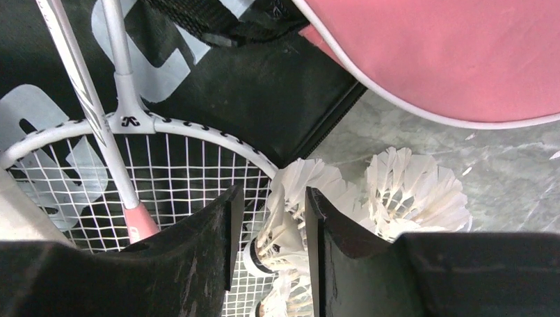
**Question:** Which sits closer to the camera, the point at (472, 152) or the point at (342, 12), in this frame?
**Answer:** the point at (342, 12)

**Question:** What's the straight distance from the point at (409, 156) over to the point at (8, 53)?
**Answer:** about 9.0 inches

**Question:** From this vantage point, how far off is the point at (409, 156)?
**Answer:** about 8.1 inches

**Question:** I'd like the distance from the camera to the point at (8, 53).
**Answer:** about 5.4 inches

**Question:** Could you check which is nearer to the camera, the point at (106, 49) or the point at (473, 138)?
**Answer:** the point at (106, 49)

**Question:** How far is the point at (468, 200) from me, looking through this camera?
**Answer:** about 9.6 inches

